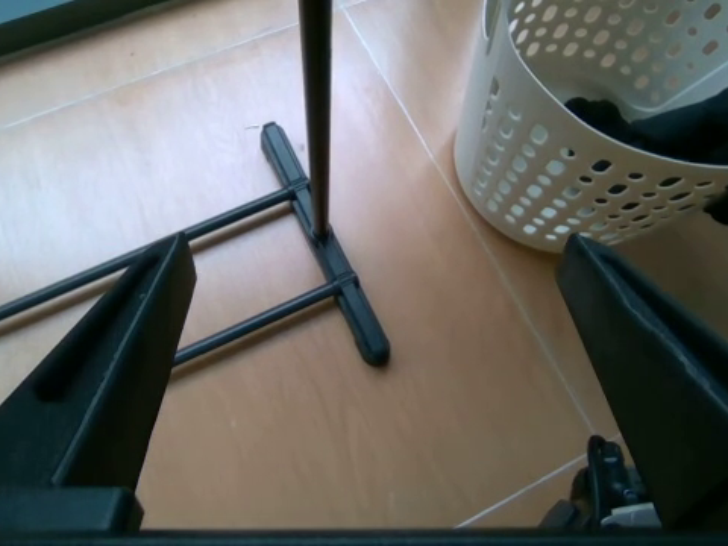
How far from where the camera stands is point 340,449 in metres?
0.694

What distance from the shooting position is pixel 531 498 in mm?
685

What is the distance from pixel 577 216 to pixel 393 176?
1.038ft

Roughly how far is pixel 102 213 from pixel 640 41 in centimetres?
88.5

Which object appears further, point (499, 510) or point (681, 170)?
point (499, 510)

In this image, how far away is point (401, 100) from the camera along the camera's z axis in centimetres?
89.5

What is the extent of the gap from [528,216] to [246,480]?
53.3cm

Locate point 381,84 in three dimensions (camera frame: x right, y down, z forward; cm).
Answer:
(3.0, -34.4, 90.3)

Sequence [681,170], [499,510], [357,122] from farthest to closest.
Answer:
[357,122] → [499,510] → [681,170]

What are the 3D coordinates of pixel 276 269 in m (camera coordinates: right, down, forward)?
(-0.139, -0.006, 0.777)

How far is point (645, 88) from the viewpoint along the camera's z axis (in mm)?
817

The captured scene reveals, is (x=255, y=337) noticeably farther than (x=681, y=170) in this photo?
Yes

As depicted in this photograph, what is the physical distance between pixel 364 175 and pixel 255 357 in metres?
0.352

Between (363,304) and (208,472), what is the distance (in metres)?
0.321

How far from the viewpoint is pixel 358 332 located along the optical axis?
0.732m

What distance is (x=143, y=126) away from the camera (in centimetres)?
83.3

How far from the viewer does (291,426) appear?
2.299 feet

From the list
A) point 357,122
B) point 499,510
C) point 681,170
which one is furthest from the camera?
point 357,122

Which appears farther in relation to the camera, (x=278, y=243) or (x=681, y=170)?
(x=278, y=243)

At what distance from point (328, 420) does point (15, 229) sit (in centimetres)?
58.0

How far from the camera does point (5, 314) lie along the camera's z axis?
0.697 m

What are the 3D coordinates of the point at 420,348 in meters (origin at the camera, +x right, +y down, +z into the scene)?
(0.084, 0.113, 0.753)

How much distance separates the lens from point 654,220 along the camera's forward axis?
612mm
